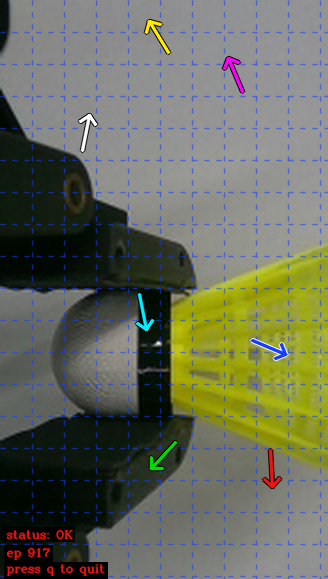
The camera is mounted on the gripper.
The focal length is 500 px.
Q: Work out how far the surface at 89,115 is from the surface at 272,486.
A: 5.1 inches
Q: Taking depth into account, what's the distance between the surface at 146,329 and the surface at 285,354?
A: 0.9 inches
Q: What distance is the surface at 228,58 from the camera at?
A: 6.6 inches
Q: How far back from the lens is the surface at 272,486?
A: 6.1 inches
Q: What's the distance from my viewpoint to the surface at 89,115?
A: 5.9 inches
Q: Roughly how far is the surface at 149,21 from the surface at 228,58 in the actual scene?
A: 1.1 inches
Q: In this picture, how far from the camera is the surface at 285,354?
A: 3.1 inches
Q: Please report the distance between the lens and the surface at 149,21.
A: 6.3 inches
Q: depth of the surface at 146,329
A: 3.2 inches
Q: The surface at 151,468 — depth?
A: 3.2 inches
